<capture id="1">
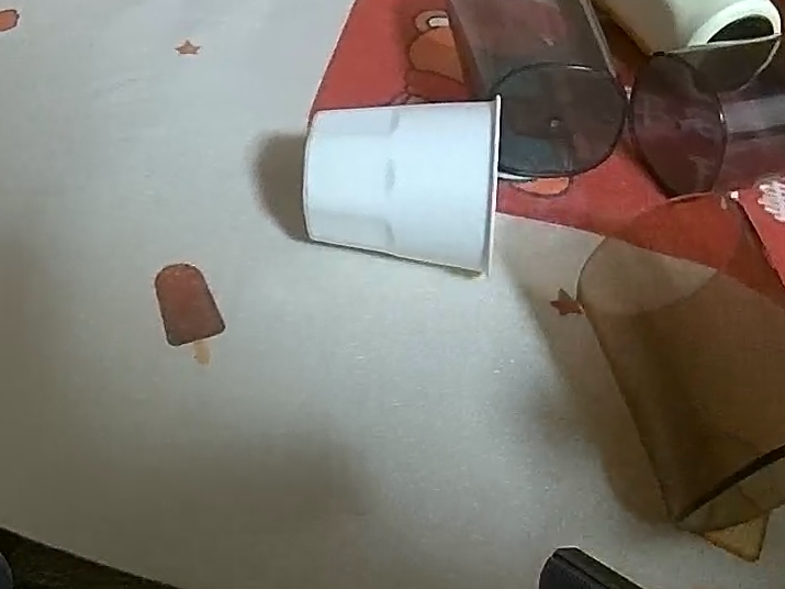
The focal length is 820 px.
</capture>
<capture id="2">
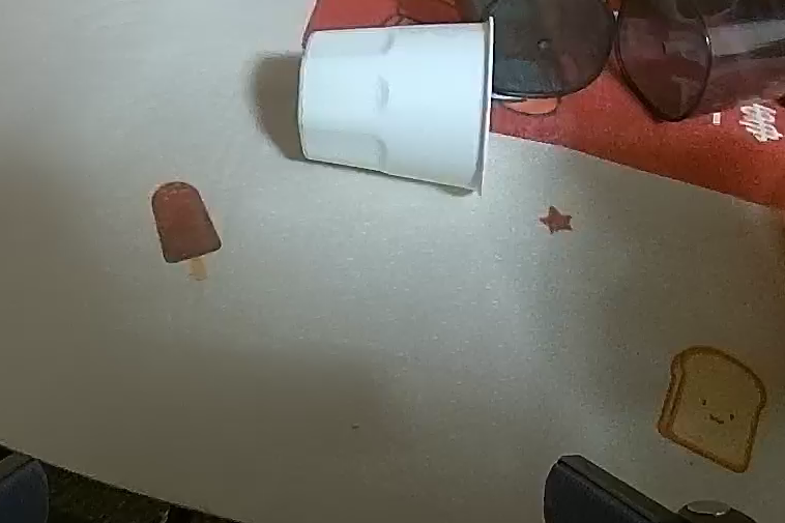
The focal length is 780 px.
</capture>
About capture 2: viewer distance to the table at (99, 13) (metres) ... 0.33
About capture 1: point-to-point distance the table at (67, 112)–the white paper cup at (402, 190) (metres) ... 0.17
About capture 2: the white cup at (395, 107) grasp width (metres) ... 0.06
